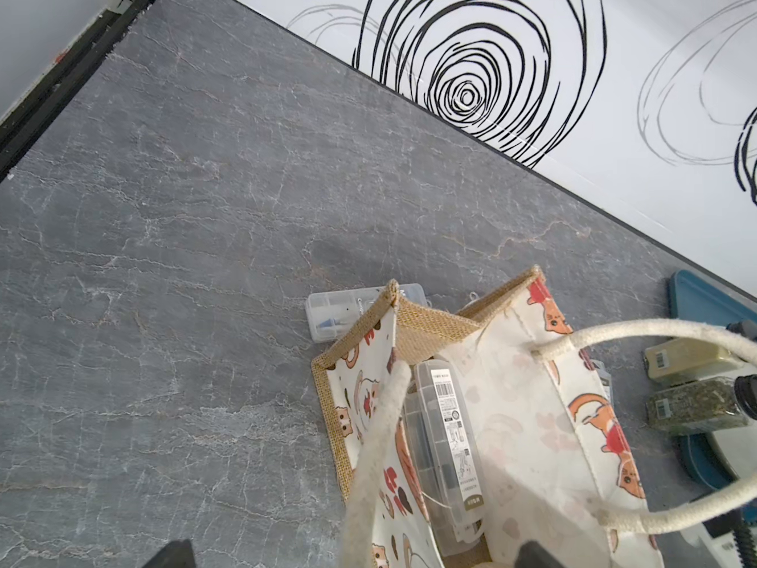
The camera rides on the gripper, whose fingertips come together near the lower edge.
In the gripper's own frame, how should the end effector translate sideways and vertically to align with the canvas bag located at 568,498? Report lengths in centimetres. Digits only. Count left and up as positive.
[-15.8, -13.9]

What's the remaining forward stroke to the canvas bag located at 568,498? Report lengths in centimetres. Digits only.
13.9

